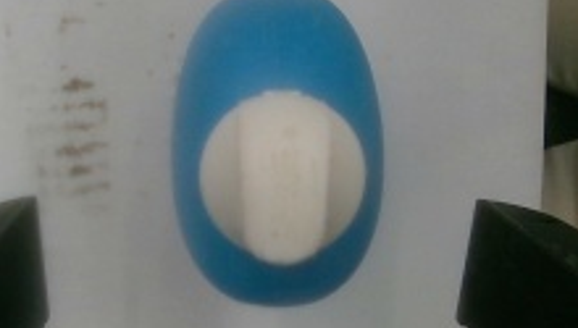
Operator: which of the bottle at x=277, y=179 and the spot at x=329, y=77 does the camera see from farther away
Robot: spot at x=329, y=77
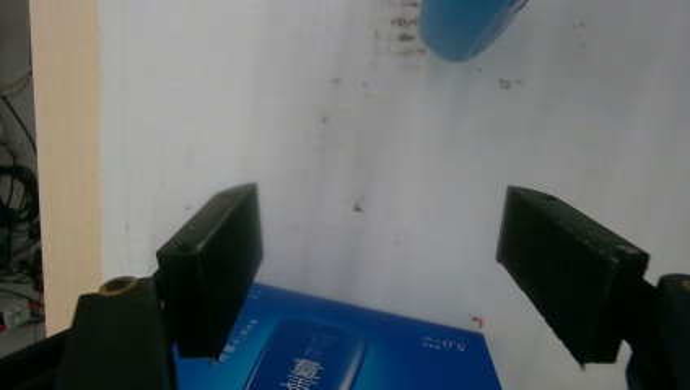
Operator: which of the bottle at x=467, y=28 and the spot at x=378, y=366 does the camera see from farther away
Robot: spot at x=378, y=366
